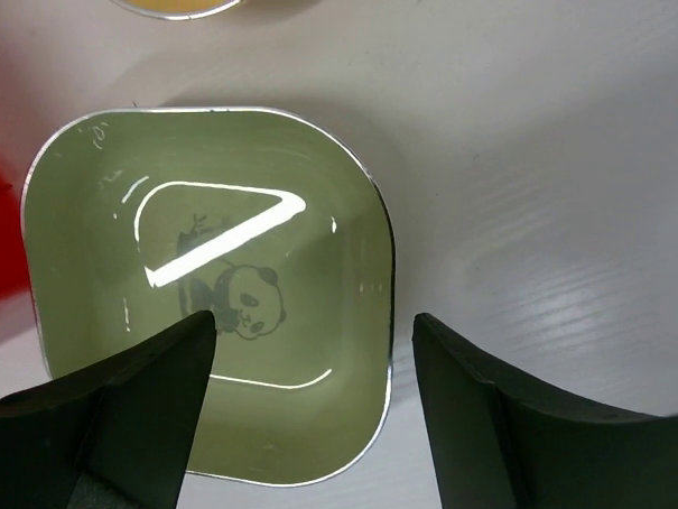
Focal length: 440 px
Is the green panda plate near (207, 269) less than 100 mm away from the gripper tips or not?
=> yes
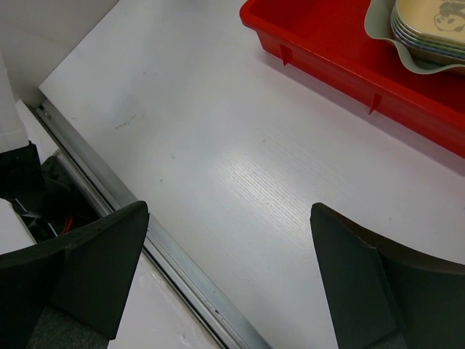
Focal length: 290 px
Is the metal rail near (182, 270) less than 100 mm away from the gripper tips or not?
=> no
